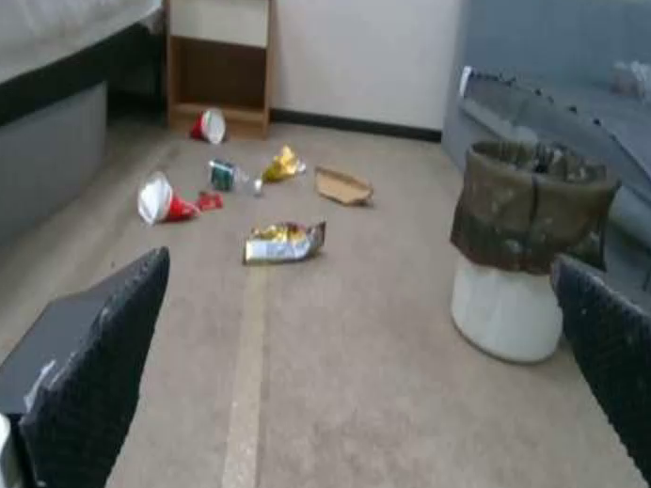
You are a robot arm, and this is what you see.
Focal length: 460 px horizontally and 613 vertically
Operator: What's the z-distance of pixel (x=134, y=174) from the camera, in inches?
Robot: The camera is 51.5in from pixel (x=134, y=174).
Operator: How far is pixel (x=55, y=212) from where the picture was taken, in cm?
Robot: Roughly 102.9cm from the viewpoint.
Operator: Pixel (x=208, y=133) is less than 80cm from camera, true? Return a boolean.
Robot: false
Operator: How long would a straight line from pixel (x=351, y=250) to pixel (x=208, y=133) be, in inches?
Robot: Straight line: 31.7in.
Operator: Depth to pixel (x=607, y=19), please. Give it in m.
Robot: Pixel (x=607, y=19) sits about 1.871m away.
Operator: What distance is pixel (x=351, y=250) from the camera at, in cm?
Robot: The depth is 110.2cm.
